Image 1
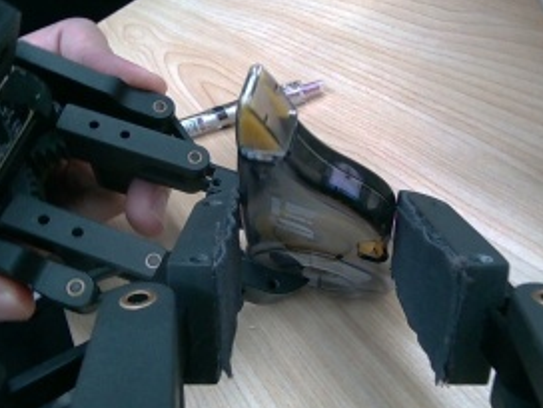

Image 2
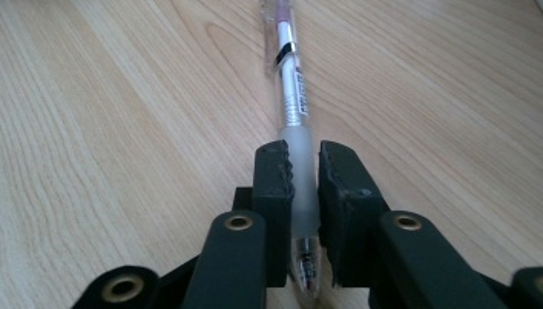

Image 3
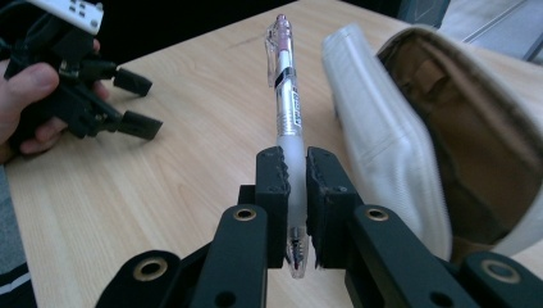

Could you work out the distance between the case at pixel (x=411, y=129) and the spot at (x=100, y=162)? It's about 28.5 cm.
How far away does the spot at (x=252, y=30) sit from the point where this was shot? 47.8 cm or so.
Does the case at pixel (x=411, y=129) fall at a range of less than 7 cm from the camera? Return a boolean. false
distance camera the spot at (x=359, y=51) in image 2 Its depth is about 14.8 cm.
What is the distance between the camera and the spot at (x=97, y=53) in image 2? I'd estimate 15.1 cm.
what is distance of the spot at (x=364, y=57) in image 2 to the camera Roughly 14.6 cm from the viewpoint.
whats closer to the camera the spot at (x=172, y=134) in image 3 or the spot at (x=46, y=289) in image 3 Should be the spot at (x=46, y=289) in image 3.
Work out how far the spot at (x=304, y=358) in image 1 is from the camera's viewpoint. Approximately 14.4 cm.
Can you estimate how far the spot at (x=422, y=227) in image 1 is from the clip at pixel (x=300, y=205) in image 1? Approximately 2.6 cm.
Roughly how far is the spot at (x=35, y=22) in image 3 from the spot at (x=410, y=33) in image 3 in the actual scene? Roughly 31.5 cm.
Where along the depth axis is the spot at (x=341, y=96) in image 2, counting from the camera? 13.5 cm, roughly.
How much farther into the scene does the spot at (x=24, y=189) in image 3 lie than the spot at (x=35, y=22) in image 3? Around 4.1 cm deeper.
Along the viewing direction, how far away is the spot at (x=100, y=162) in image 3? The spot at (x=100, y=162) in image 3 sits about 28.3 cm away.
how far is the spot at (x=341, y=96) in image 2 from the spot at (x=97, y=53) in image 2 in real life ~11.1 cm
